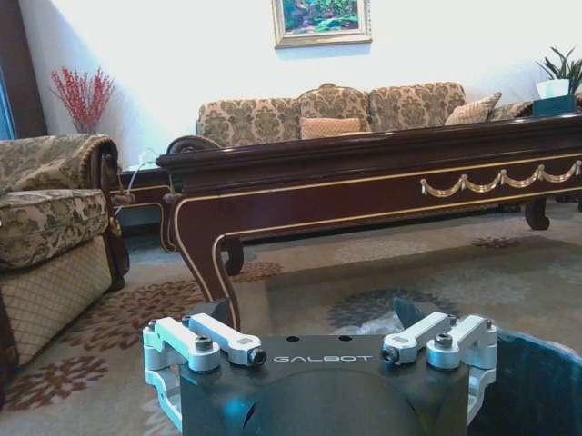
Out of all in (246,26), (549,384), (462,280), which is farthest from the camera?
(246,26)

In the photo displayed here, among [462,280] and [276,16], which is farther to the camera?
[276,16]

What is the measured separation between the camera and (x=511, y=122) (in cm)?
87.4

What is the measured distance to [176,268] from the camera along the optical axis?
1.792 metres

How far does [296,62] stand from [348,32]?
0.489m

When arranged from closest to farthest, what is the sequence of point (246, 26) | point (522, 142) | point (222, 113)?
point (522, 142) → point (222, 113) → point (246, 26)

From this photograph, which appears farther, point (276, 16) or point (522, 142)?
point (276, 16)

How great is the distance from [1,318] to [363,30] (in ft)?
9.838

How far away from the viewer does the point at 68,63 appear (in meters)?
2.659

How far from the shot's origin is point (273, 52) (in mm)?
2831

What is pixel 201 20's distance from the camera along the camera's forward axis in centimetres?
273.0

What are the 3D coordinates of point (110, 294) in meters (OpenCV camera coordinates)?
(-0.760, 0.301, 1.488)

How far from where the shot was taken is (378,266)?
1.494 meters

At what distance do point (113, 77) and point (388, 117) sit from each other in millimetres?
2117

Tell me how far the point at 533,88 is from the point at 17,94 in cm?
401.7

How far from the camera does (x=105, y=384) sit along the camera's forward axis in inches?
33.04

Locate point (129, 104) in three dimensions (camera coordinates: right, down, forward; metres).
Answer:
(-1.258, -0.914, 2.750)

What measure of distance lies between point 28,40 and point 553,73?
4.132 metres

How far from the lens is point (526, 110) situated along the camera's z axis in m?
2.109

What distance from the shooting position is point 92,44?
2.660m

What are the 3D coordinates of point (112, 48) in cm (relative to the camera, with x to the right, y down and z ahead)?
(-136.0, -132.0, 268.1)

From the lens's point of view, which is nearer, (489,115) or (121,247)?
(121,247)

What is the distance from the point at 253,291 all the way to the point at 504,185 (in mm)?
904
